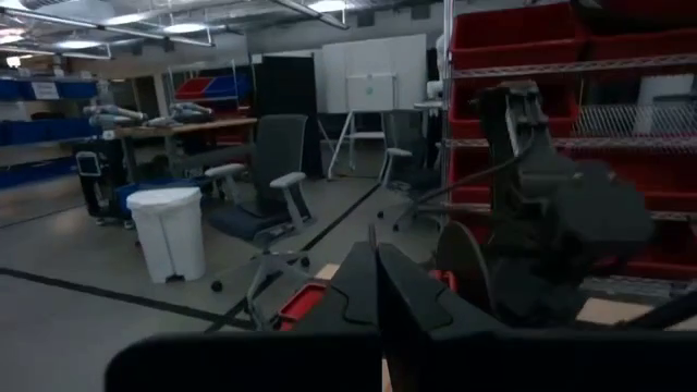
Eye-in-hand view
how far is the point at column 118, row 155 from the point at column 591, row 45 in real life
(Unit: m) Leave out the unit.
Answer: 3.72
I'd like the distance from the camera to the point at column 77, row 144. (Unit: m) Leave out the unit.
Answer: 3.32
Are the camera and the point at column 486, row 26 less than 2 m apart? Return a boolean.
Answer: True
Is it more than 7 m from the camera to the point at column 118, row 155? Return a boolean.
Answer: False
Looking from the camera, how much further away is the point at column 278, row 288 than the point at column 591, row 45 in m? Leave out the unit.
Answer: 0.77
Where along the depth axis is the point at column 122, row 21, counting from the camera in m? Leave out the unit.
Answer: 4.79
